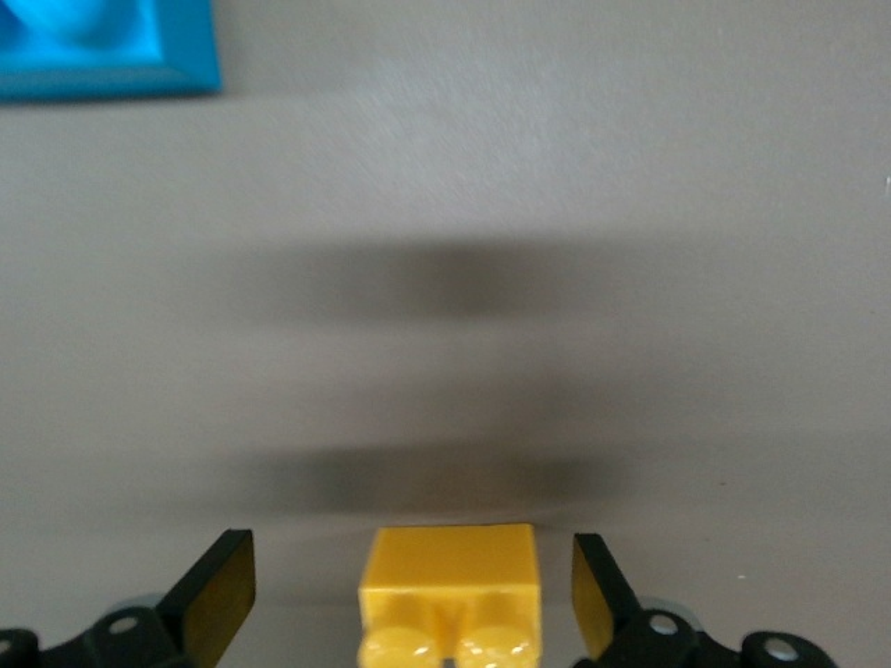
What's the left/right, up/down, in/out move that gets the jaws onto the yellow block seen at 447,592 in millimeters? A rough figure will do. Just the number. Positive means left and up and forward.
=> (-9, -29, 23)
